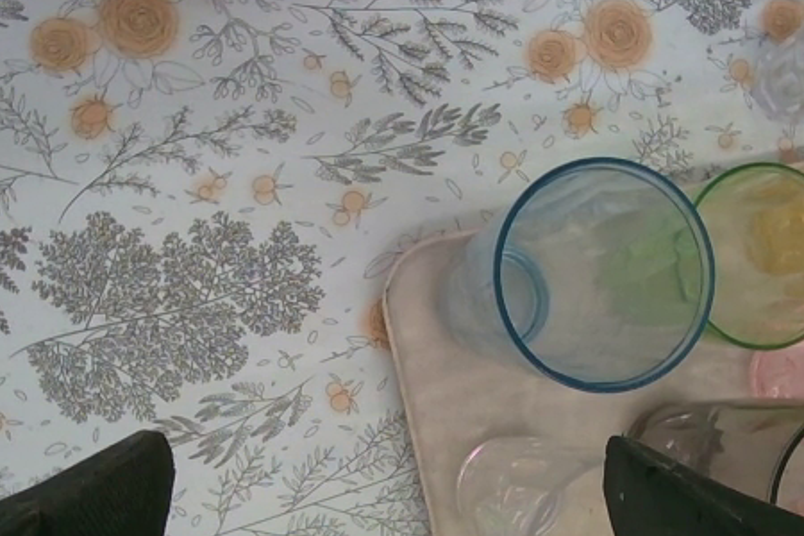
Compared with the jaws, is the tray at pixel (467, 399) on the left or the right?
Right
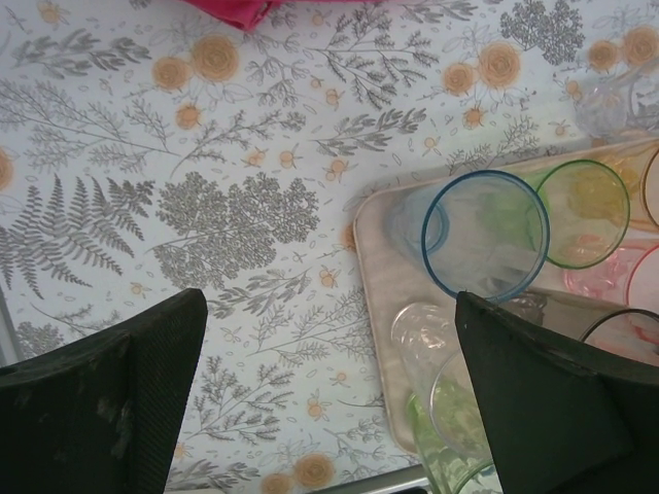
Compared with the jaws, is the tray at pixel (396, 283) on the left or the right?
Right
